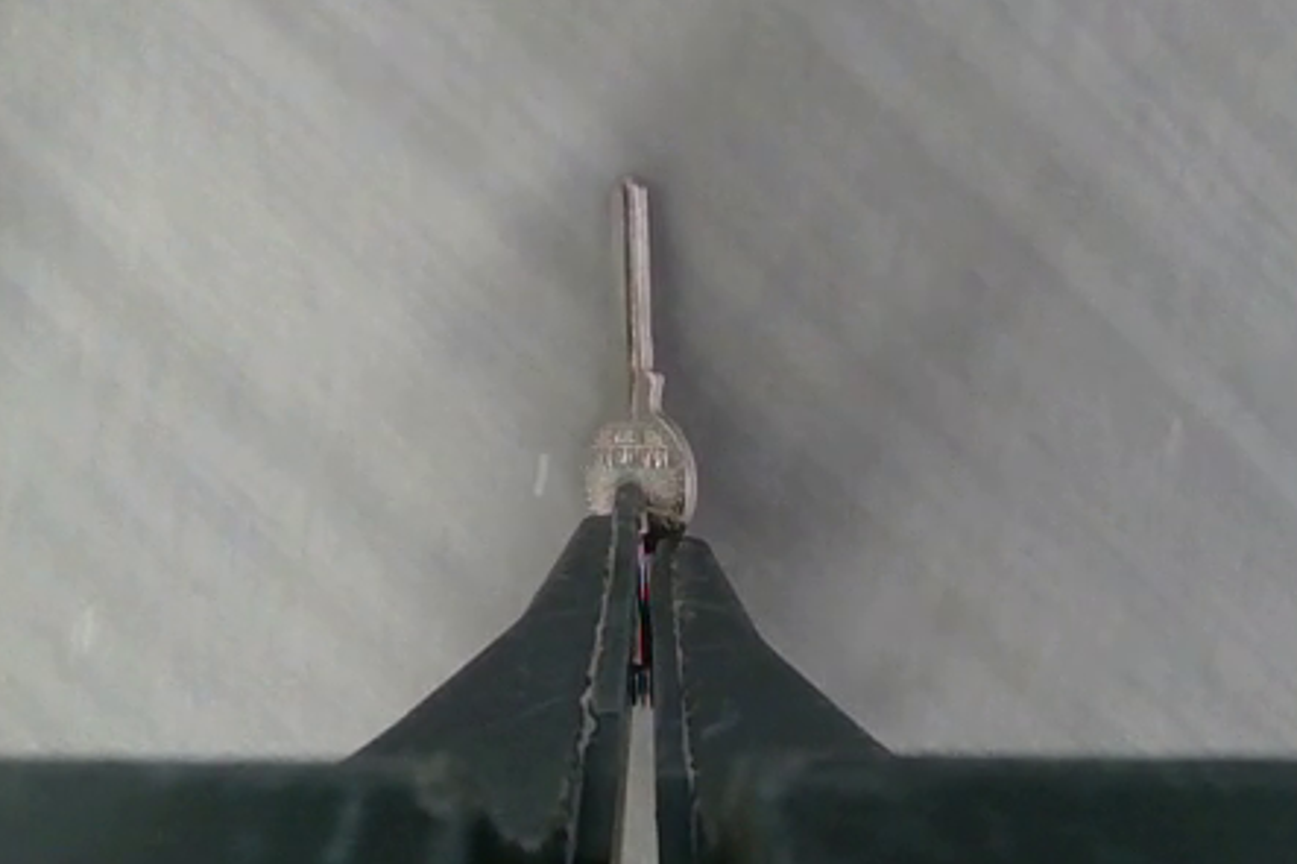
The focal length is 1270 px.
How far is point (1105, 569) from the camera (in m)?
0.159
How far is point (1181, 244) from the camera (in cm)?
15.1
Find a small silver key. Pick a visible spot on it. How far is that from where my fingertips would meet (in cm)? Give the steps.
Where the fingertips would meet: pixel (642, 555), depth: about 14.9 cm
Small silver key: pixel (639, 449), depth: about 14.8 cm
Forward = object depth - fingertip depth = 14.8 - 14.9 = -0.1 cm
Right of the fingertips: about 0.0 cm
Down from the fingertips: about -1.2 cm
Total distance = sqrt(forward^2 + right^2 + down^2) = sqrt((-0.1)^2 + 0.0^2 + (-1.2)^2) = 1.2 cm
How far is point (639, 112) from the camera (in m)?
0.148
